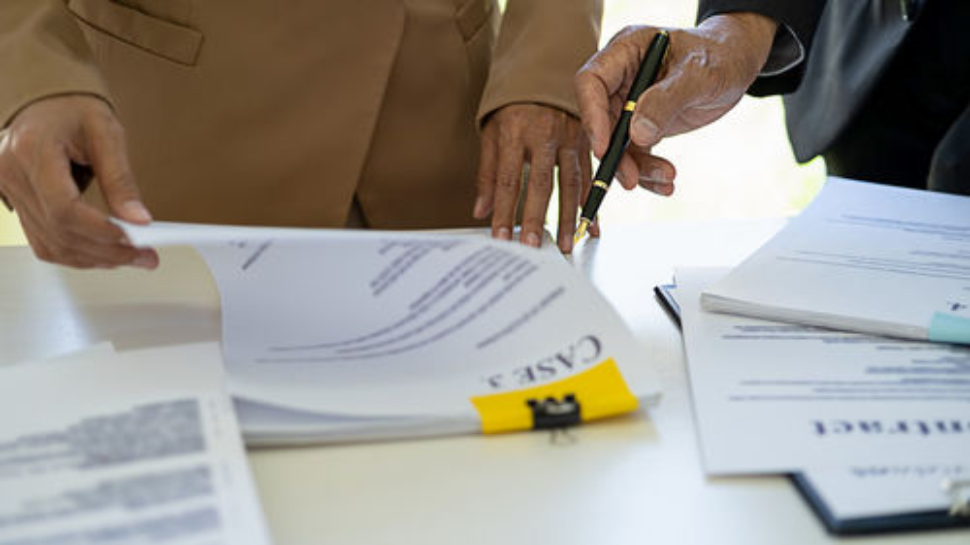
Compute the real length of the fountain pen at column 623, row 130. No need to be exact.
Answer:
133mm
Tell me the distance from the viewpoint to the fountain pen at column 623, row 130. No need to be exact.
Answer:
850mm
